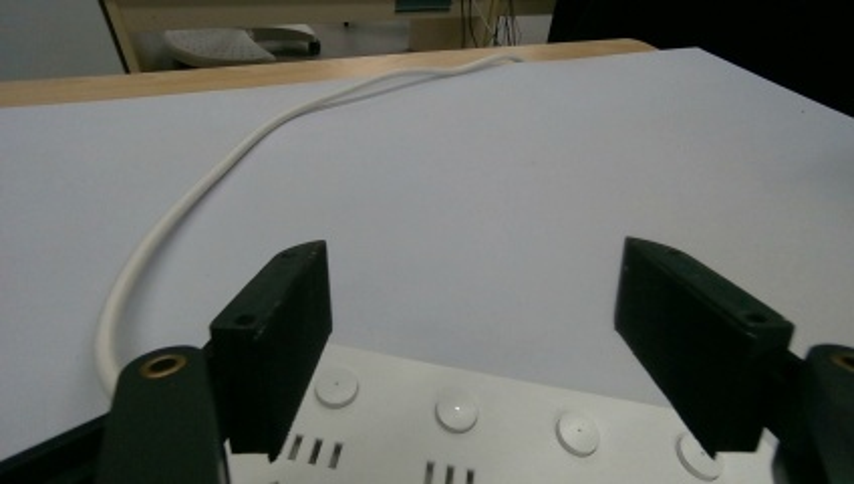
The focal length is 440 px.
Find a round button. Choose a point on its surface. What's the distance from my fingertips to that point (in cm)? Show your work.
Where the fingertips would meet: at (464, 271), depth: about 11.4 cm
Round button: at (337, 384), depth: about 15.0 cm
Forward = object depth - fingertip depth = 15.0 - 11.4 = 3.6 cm
Right of the fingertips: about -4.0 cm
Down from the fingertips: about 4.1 cm
Distance = sqrt(forward^2 + right^2 + down^2) = sqrt(3.6^2 + (-4.0)^2 + 4.1^2) = 6.8 cm
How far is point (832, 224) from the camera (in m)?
0.320
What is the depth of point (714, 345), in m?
0.073
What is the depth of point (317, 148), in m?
0.318
